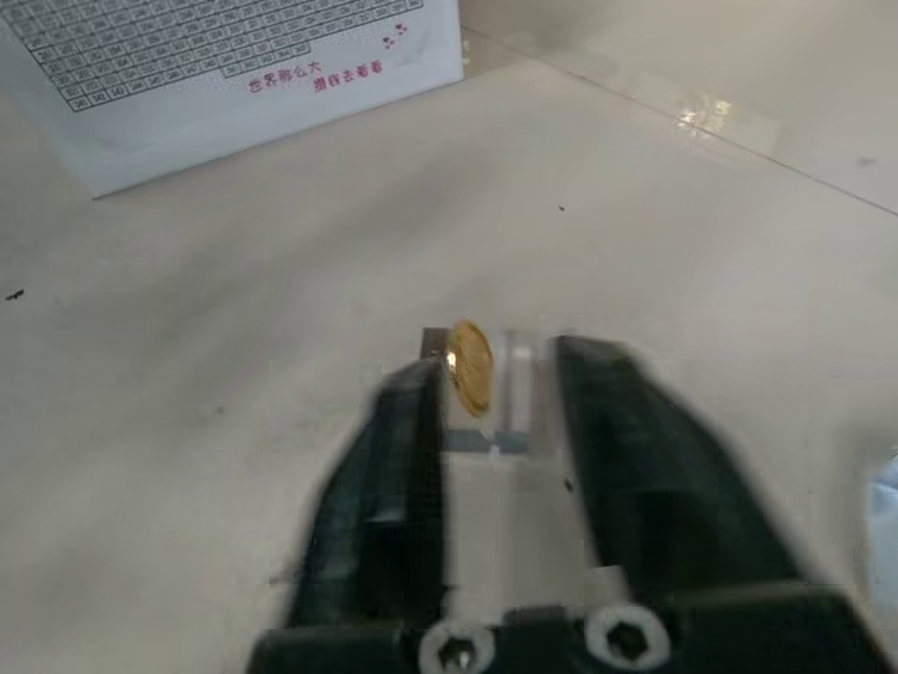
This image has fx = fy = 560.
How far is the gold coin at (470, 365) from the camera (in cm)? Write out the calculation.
True span ≈ 2.1 cm
Edges: (470, 320), (470, 412)
Apparent span = 412 - 320 = 92 px
Distance = focal length * true span / apparent span = 560 * 2.1 / 92 = 12.8 cm
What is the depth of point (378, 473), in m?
0.071
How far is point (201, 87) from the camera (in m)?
0.194
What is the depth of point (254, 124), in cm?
20.9
